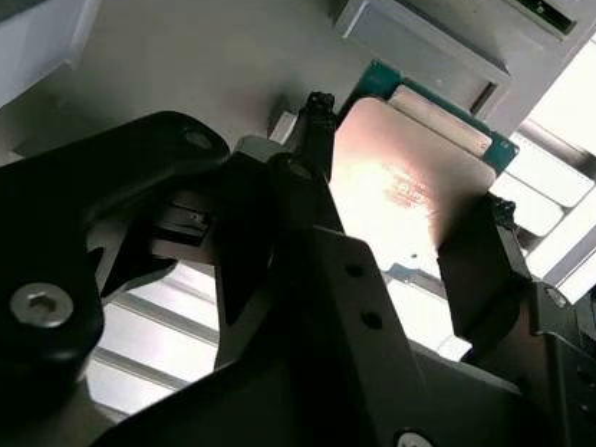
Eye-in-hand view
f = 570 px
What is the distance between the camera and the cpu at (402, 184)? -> Approximately 143 millimeters
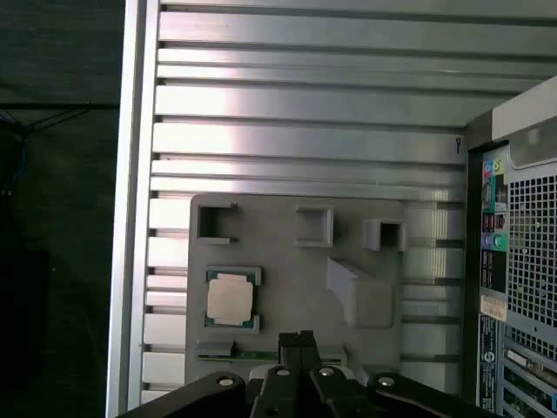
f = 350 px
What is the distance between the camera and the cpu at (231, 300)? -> Approximately 335 millimeters
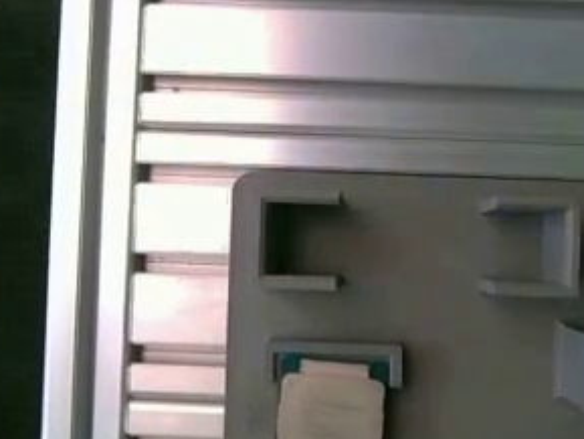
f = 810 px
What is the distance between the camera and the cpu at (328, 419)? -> Approximately 331 millimeters
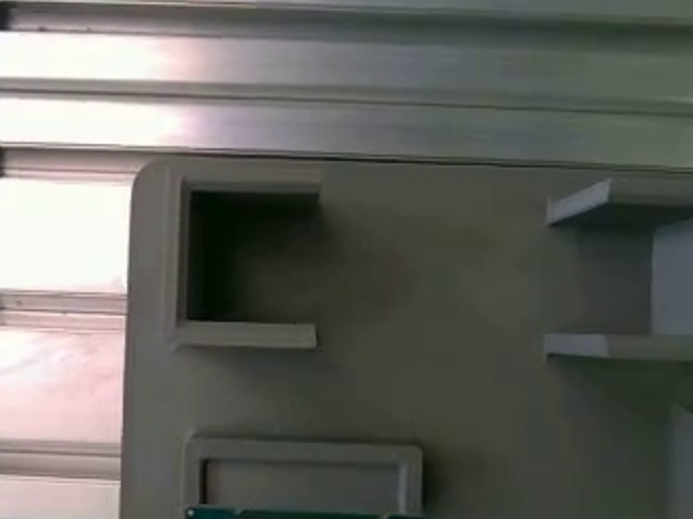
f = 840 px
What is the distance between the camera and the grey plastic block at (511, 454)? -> Approximately 219 millimeters
